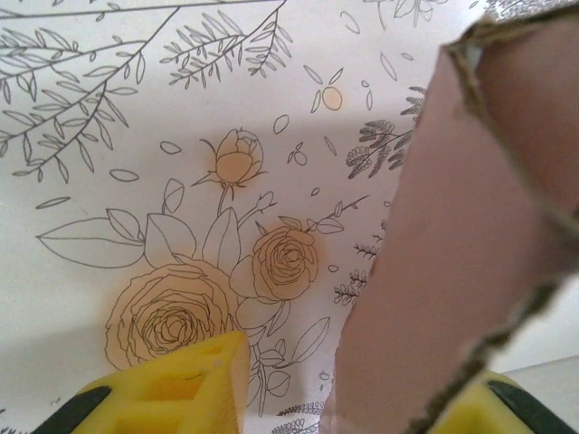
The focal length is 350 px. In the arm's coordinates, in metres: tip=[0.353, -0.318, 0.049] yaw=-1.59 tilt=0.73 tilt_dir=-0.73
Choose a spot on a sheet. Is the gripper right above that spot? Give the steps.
Sheet: at (202, 153)
Going straight down, the gripper lands at: (255, 325)
Error right in the image ≈ -0.019 m
Error up in the image ≈ 0.057 m
Image right, in the arm's axes = (cos(yaw), sin(yaw)) = (cos(-1.59), sin(-1.59)) = (-0.019, -1.000)
Image up, in the arm's axes = (-sin(yaw), cos(yaw)) = (1.000, -0.019)
Move = error right * image right + error up * image up = -0.019 * (-0.019, -1.000) + 0.057 * (1.000, -0.019) = (0.057, 0.018) m
Target = tip + move = (0.353, -0.318) + (0.057, 0.018) = (0.410, -0.300) m
Length of the move = sqrt(0.057^2 + 0.018^2) = 0.060 m
Lined up (within 0.02 m)? 0.060 >= 0.02, so no
